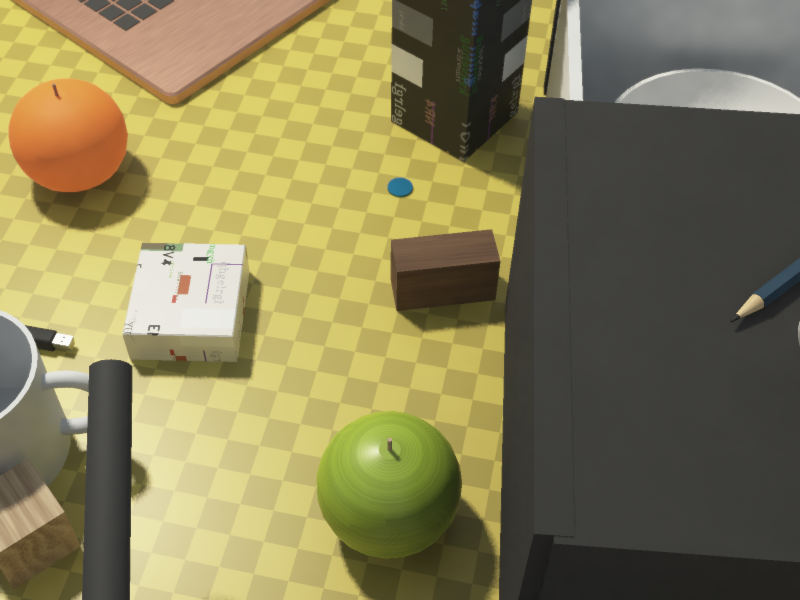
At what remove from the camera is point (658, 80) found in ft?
2.665

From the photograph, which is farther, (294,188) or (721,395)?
(294,188)

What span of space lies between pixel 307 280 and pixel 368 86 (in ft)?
0.684

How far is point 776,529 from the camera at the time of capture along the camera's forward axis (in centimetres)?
46.2

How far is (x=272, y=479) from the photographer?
2.242 ft

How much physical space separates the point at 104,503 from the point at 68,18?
0.549m

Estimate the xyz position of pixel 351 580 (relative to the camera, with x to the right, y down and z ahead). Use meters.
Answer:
(-0.028, 0.162, 0.643)

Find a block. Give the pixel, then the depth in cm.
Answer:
[444,269], 73.8 cm

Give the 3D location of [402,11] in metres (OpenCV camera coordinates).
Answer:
(0.002, -0.205, 0.792)

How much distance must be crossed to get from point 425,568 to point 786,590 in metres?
0.232

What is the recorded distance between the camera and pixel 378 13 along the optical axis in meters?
0.968

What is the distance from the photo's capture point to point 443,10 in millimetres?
764

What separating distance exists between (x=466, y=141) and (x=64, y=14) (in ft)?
1.214

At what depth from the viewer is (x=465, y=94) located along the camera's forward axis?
31.66 inches

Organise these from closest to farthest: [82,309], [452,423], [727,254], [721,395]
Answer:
1. [721,395]
2. [727,254]
3. [452,423]
4. [82,309]

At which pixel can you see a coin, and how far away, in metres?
(400, 187), 0.836 metres

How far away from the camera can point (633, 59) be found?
0.832 meters

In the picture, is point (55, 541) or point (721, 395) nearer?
point (721, 395)

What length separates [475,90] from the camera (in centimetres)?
80.6
